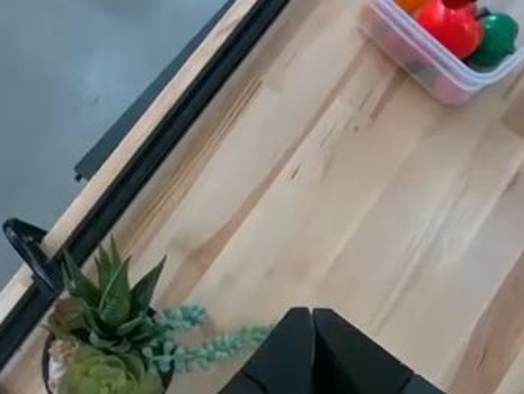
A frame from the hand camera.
- The small leafy potted plant at column 115, row 352 is the destination. Which way should the red fruit at column 452, row 24 be pushed: left or right?
[1] right
[2] left
- 2
- Is the red fruit at column 452, row 24 too wide for fingers limited to a 20 mm opening?
[1] No
[2] Yes
- 2
- relative to the red fruit at column 452, row 24, is the small leafy potted plant at column 115, row 352 down or up in the photo
[1] down
[2] up
- 1
